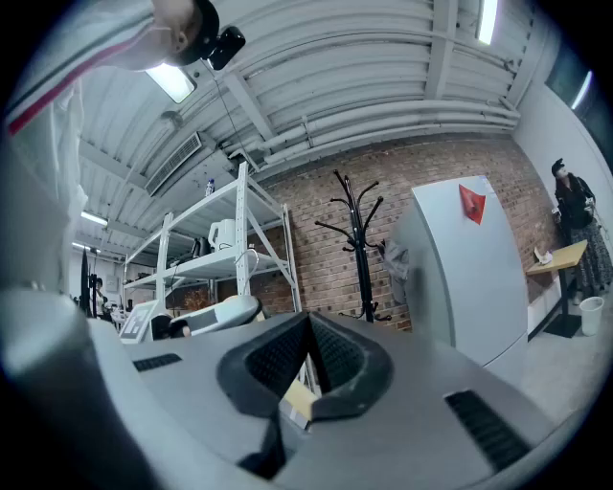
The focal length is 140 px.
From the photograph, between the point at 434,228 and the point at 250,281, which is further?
the point at 250,281

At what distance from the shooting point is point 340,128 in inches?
47.16

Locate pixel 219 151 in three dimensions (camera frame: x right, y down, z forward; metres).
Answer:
(-0.904, -0.927, 1.200)

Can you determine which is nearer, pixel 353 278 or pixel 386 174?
pixel 353 278

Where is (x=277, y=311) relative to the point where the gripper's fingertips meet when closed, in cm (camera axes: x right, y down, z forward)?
(-27.5, 57.1, 111.5)

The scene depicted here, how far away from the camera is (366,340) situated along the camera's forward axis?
64mm

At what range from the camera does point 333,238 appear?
123.9cm

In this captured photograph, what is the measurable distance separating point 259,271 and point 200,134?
4.936 feet

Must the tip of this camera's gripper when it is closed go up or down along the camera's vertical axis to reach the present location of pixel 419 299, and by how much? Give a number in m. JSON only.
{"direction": "down", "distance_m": 0.286}

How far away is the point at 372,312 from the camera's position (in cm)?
60.9

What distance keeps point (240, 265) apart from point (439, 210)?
907 millimetres

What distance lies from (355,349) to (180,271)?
44.88 inches

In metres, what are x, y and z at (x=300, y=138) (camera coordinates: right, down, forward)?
(-0.083, -1.045, 1.268)

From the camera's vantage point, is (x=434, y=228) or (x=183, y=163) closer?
(x=434, y=228)

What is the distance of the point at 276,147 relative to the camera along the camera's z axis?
1.41m

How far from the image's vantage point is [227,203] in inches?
37.50

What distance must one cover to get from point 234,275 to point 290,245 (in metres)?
0.68

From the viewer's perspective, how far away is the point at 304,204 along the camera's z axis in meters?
1.41

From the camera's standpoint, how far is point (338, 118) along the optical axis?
104.2cm

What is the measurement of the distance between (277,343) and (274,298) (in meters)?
1.31

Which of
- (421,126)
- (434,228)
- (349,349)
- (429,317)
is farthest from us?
(421,126)

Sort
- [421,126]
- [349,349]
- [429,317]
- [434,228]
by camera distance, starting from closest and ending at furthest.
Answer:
[349,349], [434,228], [429,317], [421,126]

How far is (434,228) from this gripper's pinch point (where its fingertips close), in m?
0.65

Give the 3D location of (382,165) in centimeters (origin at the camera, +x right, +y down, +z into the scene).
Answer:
(75.0, -78.6, 127.5)

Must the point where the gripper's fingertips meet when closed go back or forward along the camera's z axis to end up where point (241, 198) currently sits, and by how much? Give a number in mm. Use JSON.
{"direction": "forward", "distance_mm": 623}

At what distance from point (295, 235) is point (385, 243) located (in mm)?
862

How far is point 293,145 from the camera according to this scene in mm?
1288
